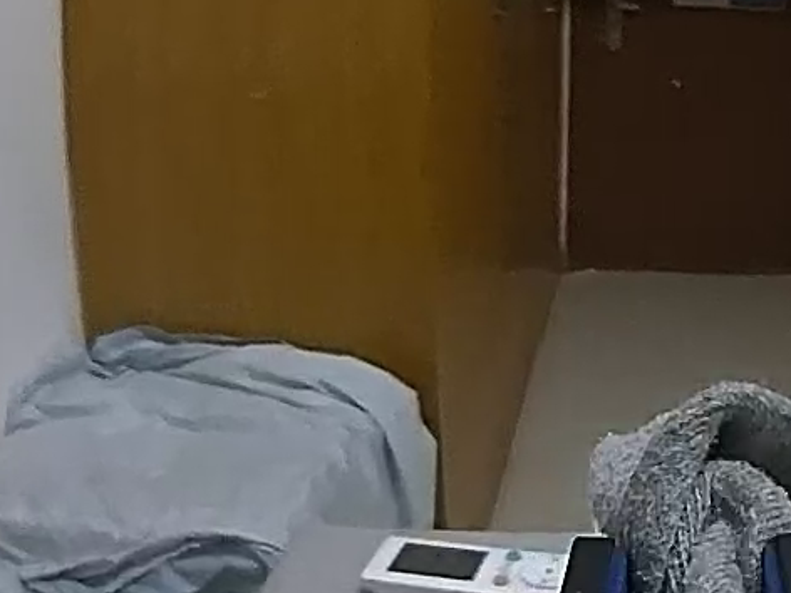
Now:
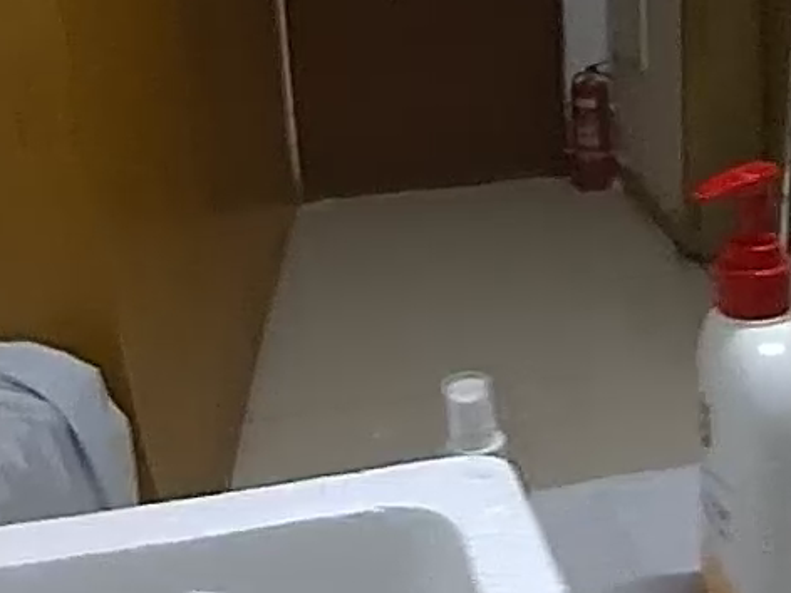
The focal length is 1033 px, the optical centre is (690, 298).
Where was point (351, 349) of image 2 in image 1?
[612, 413]
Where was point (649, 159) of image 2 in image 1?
out of view
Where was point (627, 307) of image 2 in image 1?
out of view
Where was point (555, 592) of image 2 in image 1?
out of view
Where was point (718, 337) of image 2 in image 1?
out of view
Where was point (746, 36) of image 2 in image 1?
out of view
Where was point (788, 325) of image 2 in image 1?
out of view
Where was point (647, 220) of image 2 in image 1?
out of view
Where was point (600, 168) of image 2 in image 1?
out of view
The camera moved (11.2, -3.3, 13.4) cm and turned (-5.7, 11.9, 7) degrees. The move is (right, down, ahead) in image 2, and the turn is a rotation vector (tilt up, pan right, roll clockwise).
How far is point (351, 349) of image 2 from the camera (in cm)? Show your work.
Match in image 1: (612, 413)
Lens distortion: too large to triangulate
Depth by eye ~ 250.8 cm
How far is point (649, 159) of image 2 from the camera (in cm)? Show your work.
Match in image 1: out of view, so can't triangulate
Depth by eye ~ 342.5 cm
